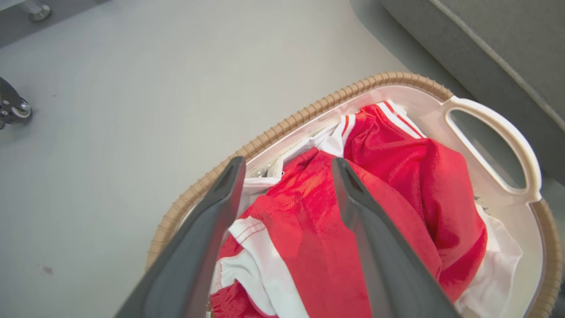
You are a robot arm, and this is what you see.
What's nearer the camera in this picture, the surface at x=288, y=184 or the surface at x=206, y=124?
The surface at x=288, y=184
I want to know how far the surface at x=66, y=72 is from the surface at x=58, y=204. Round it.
0.21 m
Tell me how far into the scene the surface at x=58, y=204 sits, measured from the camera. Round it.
0.27 m
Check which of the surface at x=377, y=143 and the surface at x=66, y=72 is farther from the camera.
The surface at x=66, y=72
